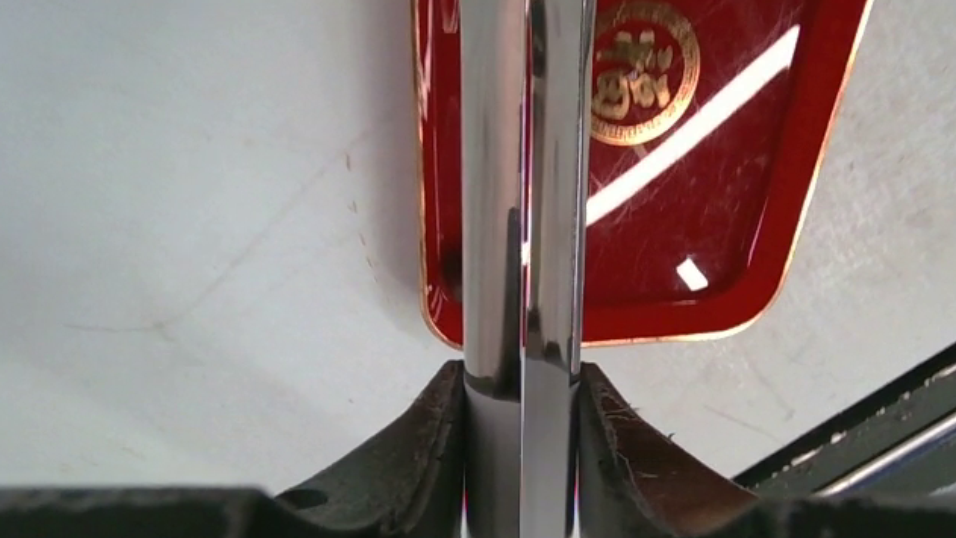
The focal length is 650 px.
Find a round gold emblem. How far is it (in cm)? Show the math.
Pixel: (647, 59)
Edges: (643, 141), (648, 1)
Size in the image = sqrt((648 - 643)^2 + (141 - 1)^2) = 140 px
Physical size: about 5.4 cm
Distance from the camera = focal length * physical size / size in the image = 650 * 5.4 / 140 = 25.1 cm
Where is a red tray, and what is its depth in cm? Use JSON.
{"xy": [731, 17], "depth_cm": 25.2}
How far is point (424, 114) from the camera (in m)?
0.250
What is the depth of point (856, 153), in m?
0.299
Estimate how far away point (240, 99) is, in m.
0.236
